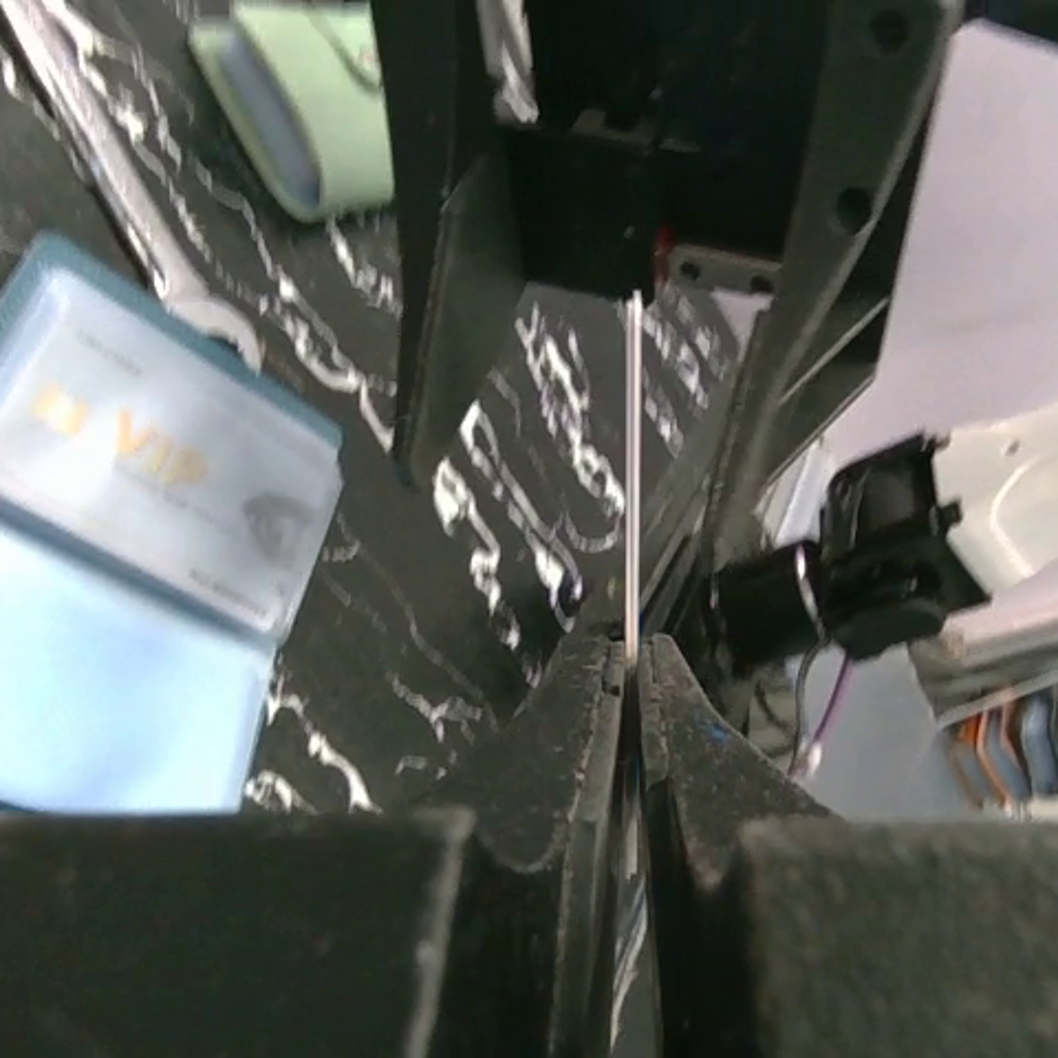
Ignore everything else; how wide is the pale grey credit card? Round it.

0.09m

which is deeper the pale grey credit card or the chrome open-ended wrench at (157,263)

The chrome open-ended wrench

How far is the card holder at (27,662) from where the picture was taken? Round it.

0.22m

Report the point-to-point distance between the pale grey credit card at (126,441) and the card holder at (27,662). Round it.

0.06m

